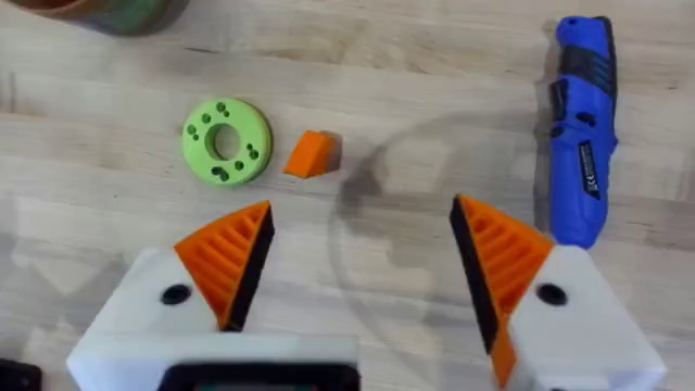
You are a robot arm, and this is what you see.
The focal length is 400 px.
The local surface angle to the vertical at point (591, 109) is 83 degrees.
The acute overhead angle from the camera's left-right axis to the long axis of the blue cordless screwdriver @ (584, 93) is 90 degrees.
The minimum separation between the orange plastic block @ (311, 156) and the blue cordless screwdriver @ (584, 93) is 198 millimeters.
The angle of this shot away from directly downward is 9 degrees.
